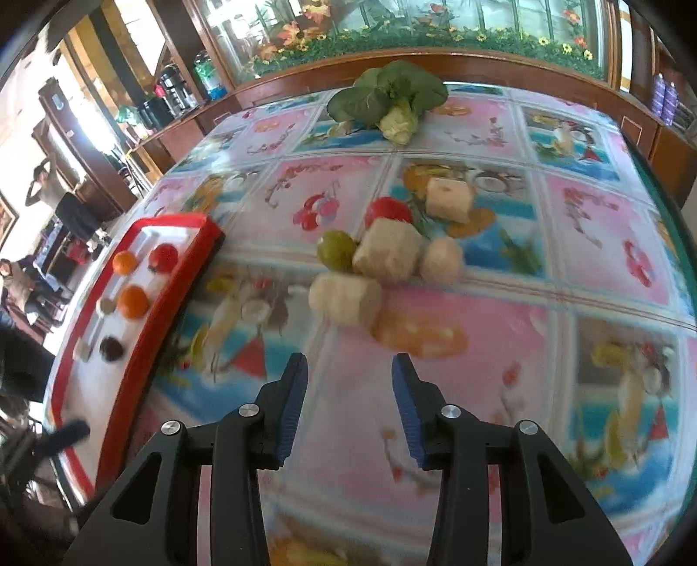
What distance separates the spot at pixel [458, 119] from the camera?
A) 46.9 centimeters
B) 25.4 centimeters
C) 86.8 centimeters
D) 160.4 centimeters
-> B
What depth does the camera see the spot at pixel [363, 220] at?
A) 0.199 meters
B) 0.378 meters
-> A
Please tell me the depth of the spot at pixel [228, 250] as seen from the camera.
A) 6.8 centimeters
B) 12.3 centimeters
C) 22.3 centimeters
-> C
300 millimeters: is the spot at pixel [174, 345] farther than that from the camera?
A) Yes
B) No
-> B
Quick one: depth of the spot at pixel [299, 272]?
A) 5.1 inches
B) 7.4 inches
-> B
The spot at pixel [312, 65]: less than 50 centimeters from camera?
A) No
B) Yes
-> A
